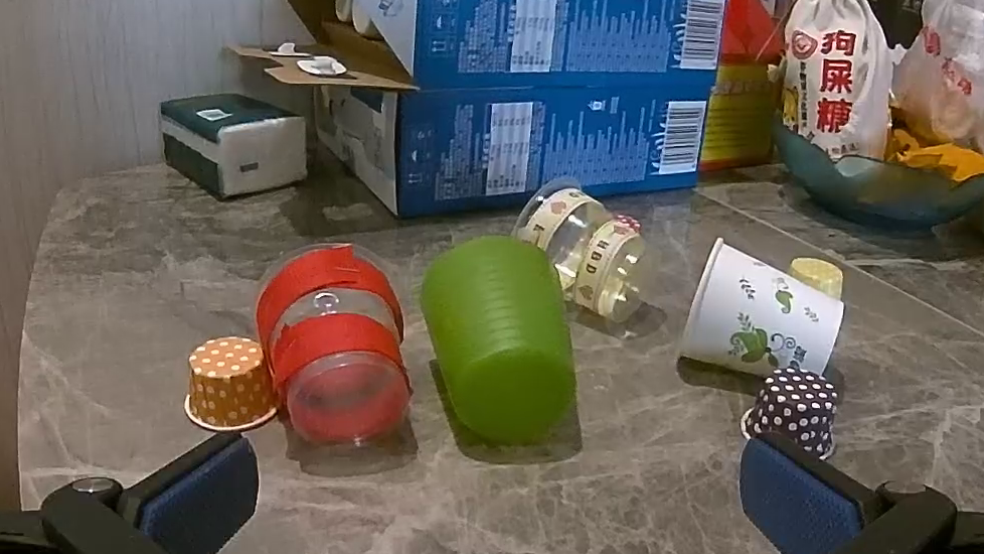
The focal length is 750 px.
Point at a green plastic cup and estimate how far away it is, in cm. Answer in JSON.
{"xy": [494, 300], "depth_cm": 33.9}
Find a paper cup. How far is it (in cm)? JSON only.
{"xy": [751, 318], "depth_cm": 37.3}
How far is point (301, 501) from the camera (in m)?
0.294
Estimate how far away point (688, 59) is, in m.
0.648
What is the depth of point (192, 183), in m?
0.635
